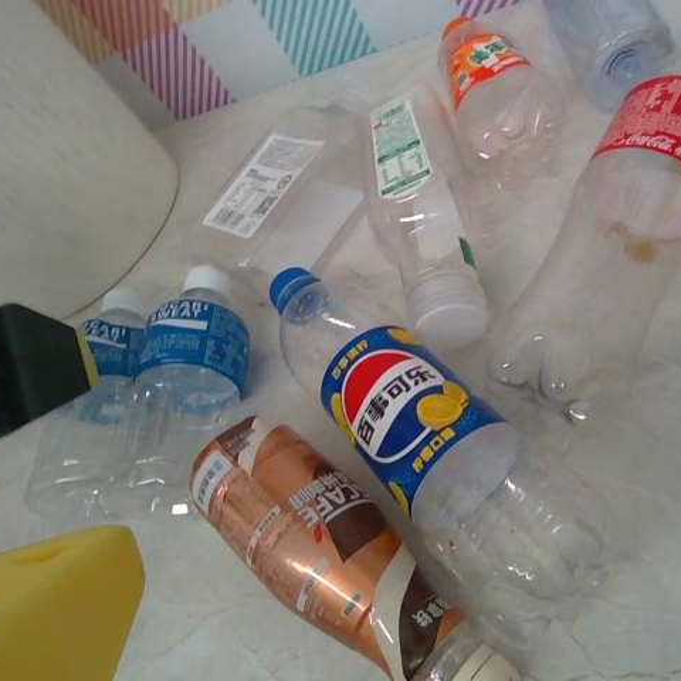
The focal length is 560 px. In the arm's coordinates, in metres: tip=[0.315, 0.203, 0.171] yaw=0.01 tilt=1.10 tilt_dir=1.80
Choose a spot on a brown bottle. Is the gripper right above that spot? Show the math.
Brown bottle: at (302, 531)
Going straight down, the gripper lands at: (583, 645)
Gap right in the image ≈ -0.095 m
Gap up in the image ≈ 0.040 m
Image right, in the arm's axes = (cos(yaw), sin(yaw)) = (cos(0.01), sin(0.01)) = (1.000, 0.010)
Image up, in the arm's axes = (-sin(yaw), cos(yaw)) = (-0.010, 1.000)
Move = gap right · image right + gap up · image up = -0.095 · (1.000, 0.010) + 0.040 · (-0.010, 1.000) = (-0.095, 0.039) m
New position = tip + move = (0.315, 0.203) + (-0.095, 0.039) = (0.220, 0.242) m
Distance to move = √((-0.095)² + 0.039²) = 0.103 m
Lined up (within 0.02 m)? 0.103 ≥ 0.02, so no
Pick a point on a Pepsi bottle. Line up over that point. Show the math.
Pepsi bottle: at (423, 432)
Going straight down, the gripper lands at: (583, 645)
Gap right in the image ≈ -0.039 m
Gap up in the image ≈ 0.070 m
Image right, in the arm's axes = (cos(yaw), sin(yaw)) = (cos(0.01), sin(0.01)) = (1.000, 0.010)
Image up, in the arm's axes = (-sin(yaw), cos(yaw)) = (-0.010, 1.000)
Move = gap right · image right + gap up · image up = -0.039 · (1.000, 0.010) + 0.070 · (-0.010, 1.000) = (-0.040, 0.070) m
New position = tip + move = (0.315, 0.203) + (-0.040, 0.070) = (0.275, 0.273) m
Distance to move = √((-0.040)² + 0.070²) = 0.081 m
Lined up already (within 0.02 m)? 0.081 ≥ 0.02, so no
